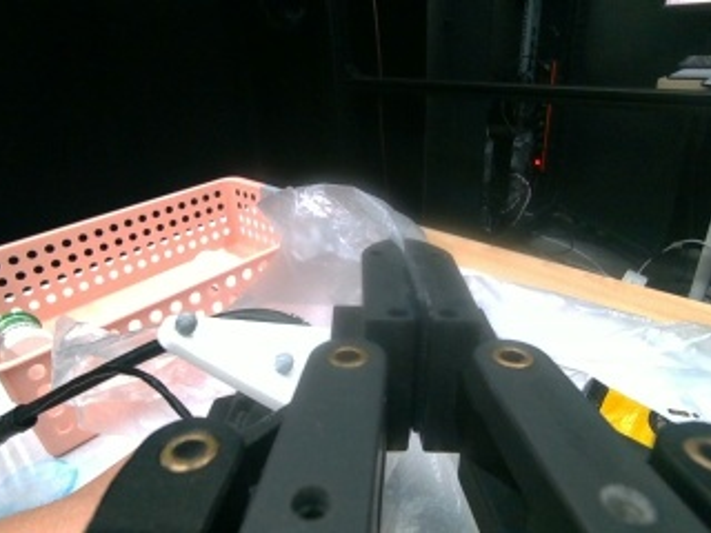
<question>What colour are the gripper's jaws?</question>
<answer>Black</answer>
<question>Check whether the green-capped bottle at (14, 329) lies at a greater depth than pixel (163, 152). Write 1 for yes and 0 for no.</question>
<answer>0</answer>
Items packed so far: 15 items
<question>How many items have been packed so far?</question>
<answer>15 items</answer>
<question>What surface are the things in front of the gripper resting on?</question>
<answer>A wooden table</answer>
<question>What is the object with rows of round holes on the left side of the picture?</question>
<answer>Basket</answer>
